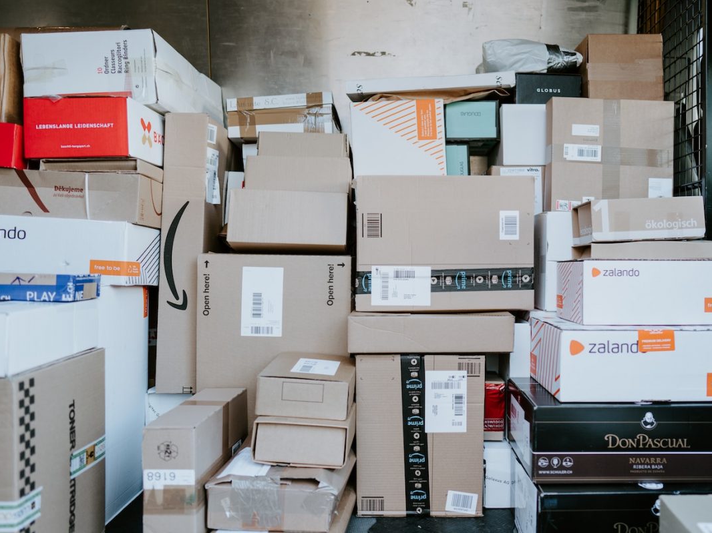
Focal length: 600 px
Please compute the straight-line distance between pixel <645, 221> and the white sticker at <262, 301>. Use m. Just the number. -> 0.80
Please give distance of the small cardboard box at <91, 129> from the white cardboard box at <641, 362>. Use m. Just the number. -> 1.24
Range to the white sticker at <262, 301>? Use m. Just the number. -> 1.29
Give the depth of the brown cardboard box at <187, 241> relative to the camera. Use m. Just the number. -> 1.38
Say the depth of the small cardboard box at <91, 129>. Use m. Just the number. -> 1.31
Estimate depth: pixel <645, 221>. Use m. Just the number. -> 1.13
Given pixel <318, 103> and the white cardboard box at <641, 362>, return the one closer to the camera. -> white cardboard box at <641, 362>
